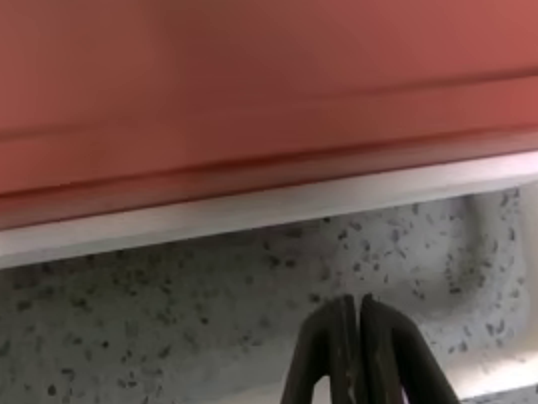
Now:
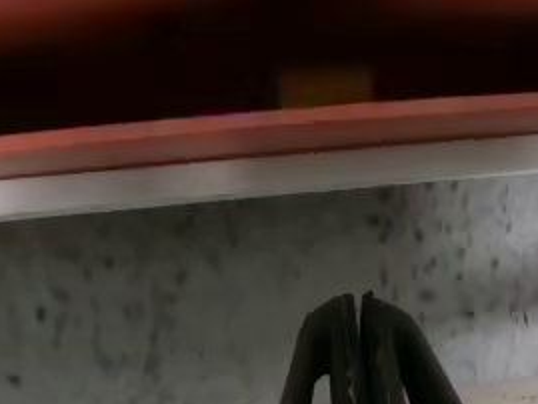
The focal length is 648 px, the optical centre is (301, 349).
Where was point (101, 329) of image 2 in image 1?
[101, 400]
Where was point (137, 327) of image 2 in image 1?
[130, 396]
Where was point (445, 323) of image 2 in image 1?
hidden
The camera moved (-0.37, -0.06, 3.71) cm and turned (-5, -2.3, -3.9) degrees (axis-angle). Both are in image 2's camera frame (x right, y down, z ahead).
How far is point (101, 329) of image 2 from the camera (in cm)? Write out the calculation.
Same point in image 1: (101, 400)
Lens distortion: small
Corrected for the turn = (101, 400) rotated by (5, 2.3, 3.9) degrees = (129, 330)
Shift in x = 129 - 101 = 28 px
Pixels from centre = 129 - 301 = -172 px
Depth = (focal length · move right - pixels from centre · move ahead) / shift = (648 · (-0.37) - (-172) · 3.71) / 28 = (-239.76 - (-638.12)) / 28 = 398.36 / 28 = 14.2 cm
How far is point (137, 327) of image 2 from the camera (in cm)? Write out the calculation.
Same point in image 1: (130, 396)
Lens distortion: small
Corrected for the turn = (130, 396) rotated by (5, 2.3, 3.9) degrees = (157, 329)
Shift in x = 157 - 137 = 20 px
Pixels from centre = 157 - 301 = -144 px
Depth = (focal length · move right - pixels from centre · move ahead) / shift = (648 · (-0.37) - (-144) · 3.71) / 20 = (-239.76 - (-534.24)) / 20 = 294.48 / 20 = 14.7 cm
